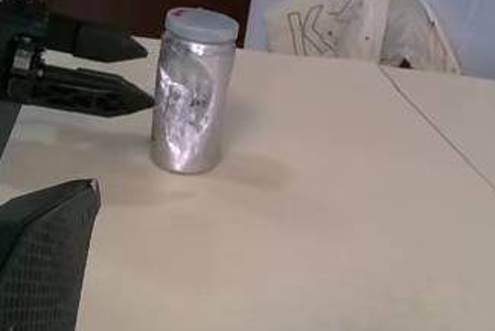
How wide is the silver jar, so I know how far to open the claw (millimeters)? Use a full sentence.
To fit around the silver jar, the fingers should spread 48 mm.
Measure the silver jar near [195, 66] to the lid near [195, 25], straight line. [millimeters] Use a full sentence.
Going straight from the silver jar near [195, 66] to the lid near [195, 25] covers 27 mm.
